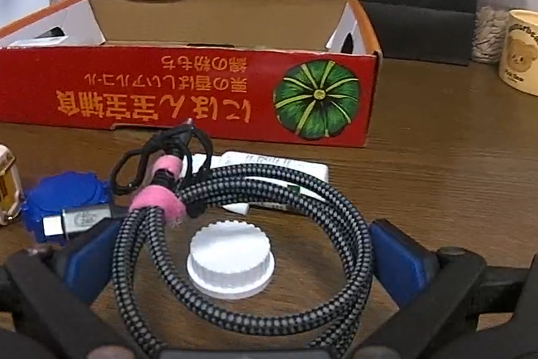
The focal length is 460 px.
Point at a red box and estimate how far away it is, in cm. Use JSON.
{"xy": [256, 67], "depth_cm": 30.2}
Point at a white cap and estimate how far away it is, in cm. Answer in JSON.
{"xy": [230, 259], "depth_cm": 19.8}
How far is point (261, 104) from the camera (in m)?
0.315
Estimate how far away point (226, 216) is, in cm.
25.1
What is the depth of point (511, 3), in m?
0.466
